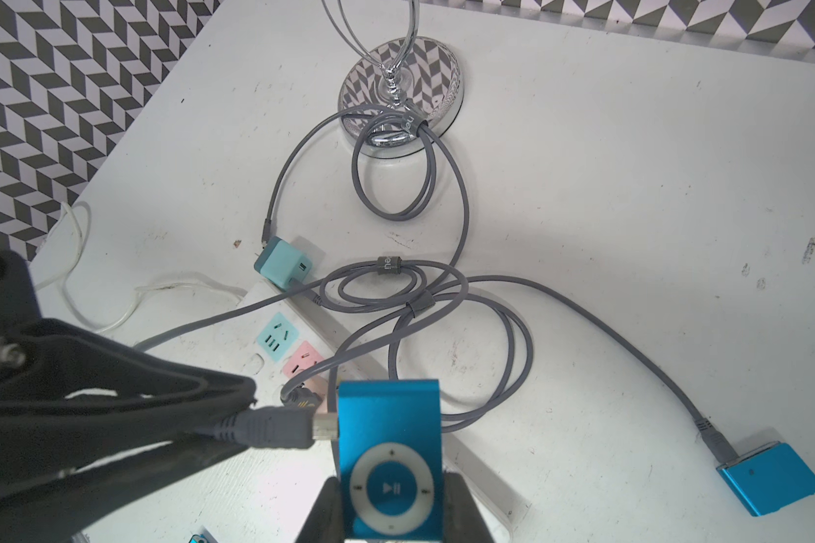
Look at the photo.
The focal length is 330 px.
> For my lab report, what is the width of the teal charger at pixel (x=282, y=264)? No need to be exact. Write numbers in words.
Five centimetres.
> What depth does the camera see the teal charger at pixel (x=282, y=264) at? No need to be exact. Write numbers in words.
Thirty-four centimetres.
